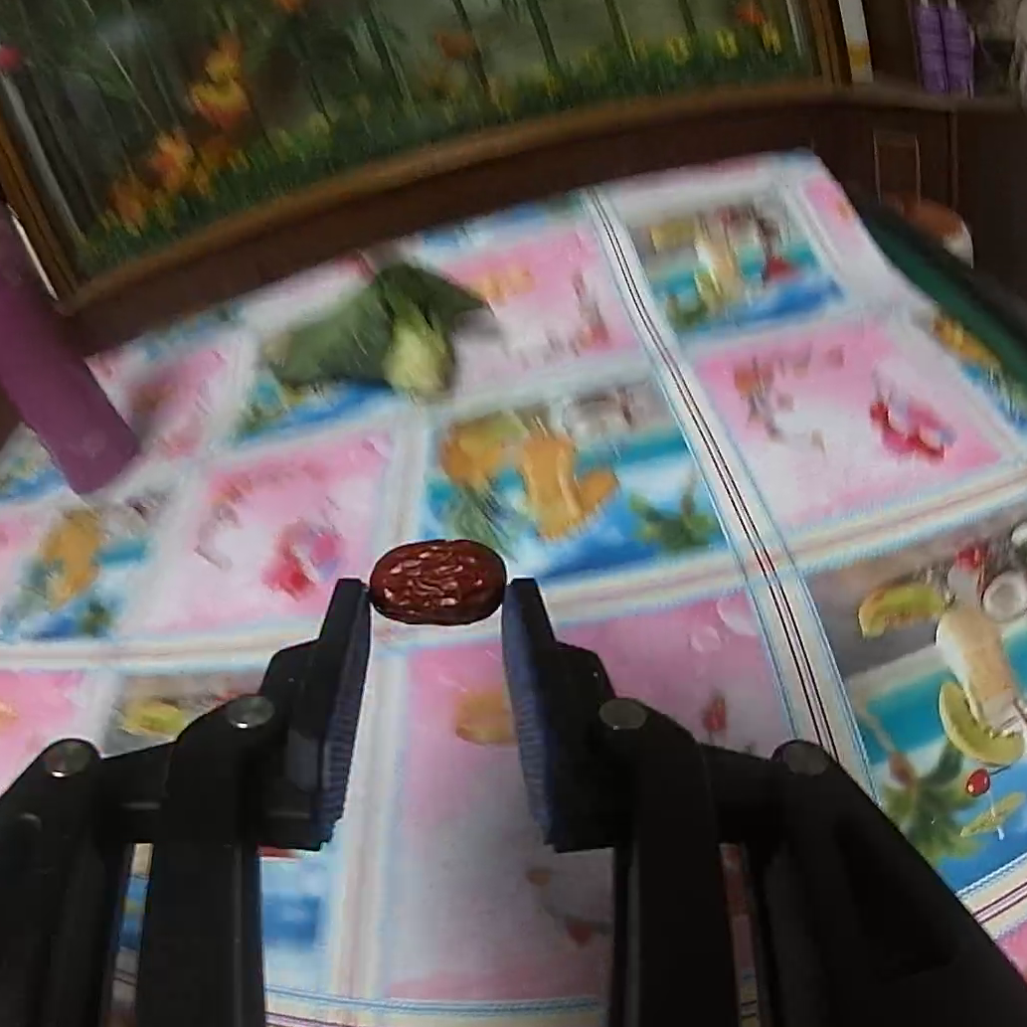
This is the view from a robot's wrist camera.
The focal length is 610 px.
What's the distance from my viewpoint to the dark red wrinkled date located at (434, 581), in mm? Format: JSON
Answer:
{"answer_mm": 121}
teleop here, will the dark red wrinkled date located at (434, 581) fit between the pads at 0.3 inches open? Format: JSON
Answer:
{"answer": false}
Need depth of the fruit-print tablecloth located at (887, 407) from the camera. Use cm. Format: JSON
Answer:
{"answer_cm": 23.1}
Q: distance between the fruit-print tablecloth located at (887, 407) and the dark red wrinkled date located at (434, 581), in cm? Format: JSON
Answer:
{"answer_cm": 24.6}
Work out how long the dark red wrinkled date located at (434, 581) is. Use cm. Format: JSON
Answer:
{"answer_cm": 2.8}
